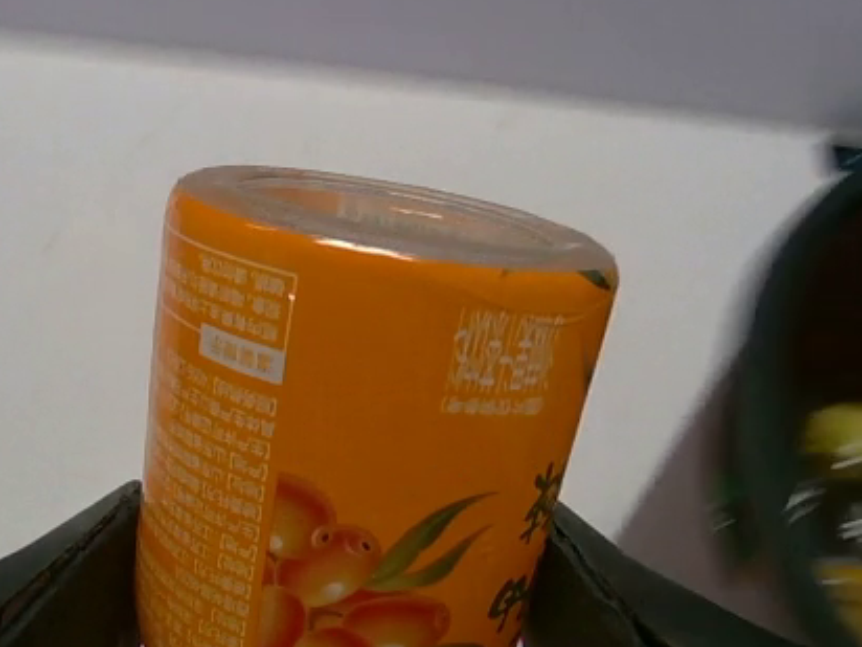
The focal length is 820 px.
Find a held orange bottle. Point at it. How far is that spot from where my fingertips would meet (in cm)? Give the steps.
Where the fingertips would meet: pixel (336, 506), depth ≈ 14.9 cm
Held orange bottle: pixel (350, 507), depth ≈ 9.5 cm
Ahead = object depth - fingertip depth = 9.5 - 14.9 = -5.4 cm
Right of the fingertips ≈ 0.4 cm
Down from the fingertips ≈ -0.6 cm
Distance = sqrt(ahead^2 + right^2 + down^2) = sqrt((-5.4)^2 + 0.4^2 + (-0.6)^2) = 5.4 cm
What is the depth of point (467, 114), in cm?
52.4
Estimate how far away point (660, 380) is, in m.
0.44
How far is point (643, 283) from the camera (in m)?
0.47
